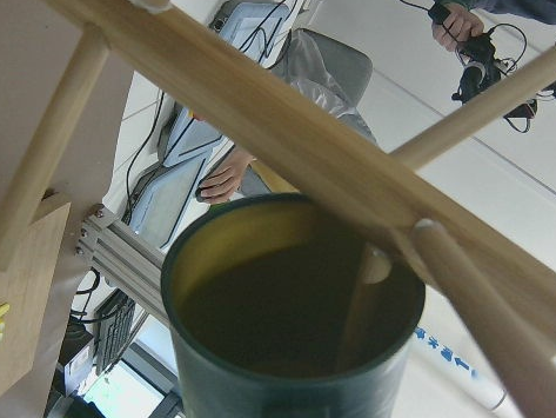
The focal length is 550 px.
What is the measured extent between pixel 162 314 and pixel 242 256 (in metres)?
0.406

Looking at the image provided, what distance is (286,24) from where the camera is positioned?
1093 mm

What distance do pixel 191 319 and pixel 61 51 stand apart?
25.5 centimetres

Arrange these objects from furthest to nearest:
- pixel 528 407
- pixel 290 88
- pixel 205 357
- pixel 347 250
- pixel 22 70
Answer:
pixel 22 70, pixel 347 250, pixel 290 88, pixel 205 357, pixel 528 407

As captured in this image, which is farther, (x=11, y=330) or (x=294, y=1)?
(x=294, y=1)

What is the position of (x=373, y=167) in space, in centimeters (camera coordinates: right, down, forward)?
(2.7, -1.2, 15.4)

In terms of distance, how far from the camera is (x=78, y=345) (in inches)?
41.83

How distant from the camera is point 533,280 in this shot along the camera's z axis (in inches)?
5.82

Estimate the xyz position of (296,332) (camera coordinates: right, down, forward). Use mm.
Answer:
(8, 50, 223)

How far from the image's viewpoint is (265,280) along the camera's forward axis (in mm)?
209

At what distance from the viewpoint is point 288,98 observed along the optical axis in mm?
160

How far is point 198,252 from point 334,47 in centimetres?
163.3

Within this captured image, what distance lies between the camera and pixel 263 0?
0.925m

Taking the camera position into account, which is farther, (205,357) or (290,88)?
(290,88)

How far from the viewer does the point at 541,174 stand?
238.4cm

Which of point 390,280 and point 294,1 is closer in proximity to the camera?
point 390,280

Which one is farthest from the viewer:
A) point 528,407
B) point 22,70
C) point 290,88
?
point 22,70

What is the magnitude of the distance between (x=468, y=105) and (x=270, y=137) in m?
0.066

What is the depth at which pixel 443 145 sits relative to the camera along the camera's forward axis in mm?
171

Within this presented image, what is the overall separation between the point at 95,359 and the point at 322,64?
1059 millimetres

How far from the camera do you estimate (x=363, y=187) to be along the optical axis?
0.503ft

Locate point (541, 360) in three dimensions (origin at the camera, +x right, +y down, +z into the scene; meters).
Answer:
(0.047, 0.027, 0.101)

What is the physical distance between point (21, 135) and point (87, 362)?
2.995 feet
